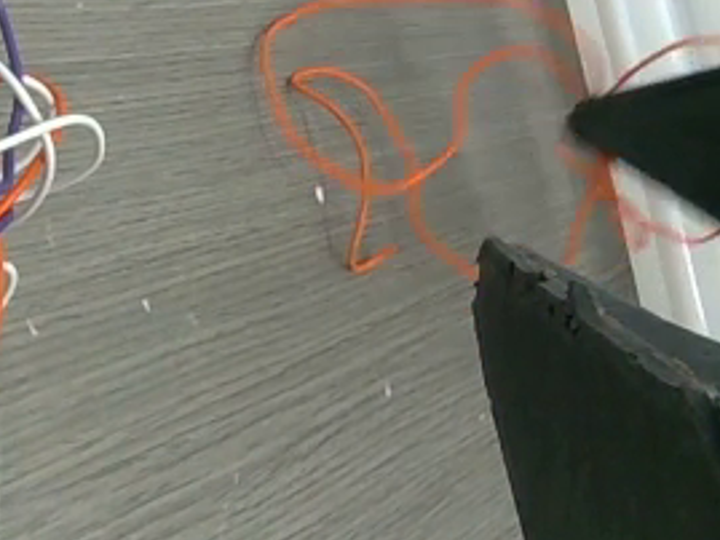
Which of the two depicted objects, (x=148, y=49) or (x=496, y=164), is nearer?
(x=148, y=49)

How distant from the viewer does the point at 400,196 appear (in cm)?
34.8

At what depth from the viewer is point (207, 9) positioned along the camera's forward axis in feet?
0.961

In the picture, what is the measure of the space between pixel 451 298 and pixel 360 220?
4.9cm

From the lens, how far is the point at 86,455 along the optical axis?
0.233 m

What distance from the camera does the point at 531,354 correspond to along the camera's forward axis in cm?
13.3

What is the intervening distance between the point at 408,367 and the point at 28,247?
0.457 ft

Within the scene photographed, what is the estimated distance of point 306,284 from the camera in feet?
0.995

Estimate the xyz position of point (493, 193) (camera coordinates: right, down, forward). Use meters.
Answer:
(0.048, -0.029, 0.397)

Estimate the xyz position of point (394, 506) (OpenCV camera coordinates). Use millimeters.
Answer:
(9, 67, 314)

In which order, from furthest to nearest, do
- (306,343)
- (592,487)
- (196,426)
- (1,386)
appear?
1. (306,343)
2. (196,426)
3. (1,386)
4. (592,487)

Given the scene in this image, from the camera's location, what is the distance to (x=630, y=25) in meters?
0.445

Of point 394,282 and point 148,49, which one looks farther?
point 394,282

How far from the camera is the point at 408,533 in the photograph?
0.316m

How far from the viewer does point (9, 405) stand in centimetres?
21.9

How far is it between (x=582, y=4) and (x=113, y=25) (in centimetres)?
27.1

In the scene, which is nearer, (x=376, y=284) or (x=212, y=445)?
(x=212, y=445)

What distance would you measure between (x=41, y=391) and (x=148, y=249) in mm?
48

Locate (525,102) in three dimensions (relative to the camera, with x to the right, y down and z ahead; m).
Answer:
(0.065, -0.068, 0.431)

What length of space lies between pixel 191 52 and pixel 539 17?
21.7cm

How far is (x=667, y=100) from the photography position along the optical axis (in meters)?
0.330

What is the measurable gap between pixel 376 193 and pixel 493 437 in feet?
0.292

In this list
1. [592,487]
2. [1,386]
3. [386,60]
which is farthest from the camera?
[386,60]
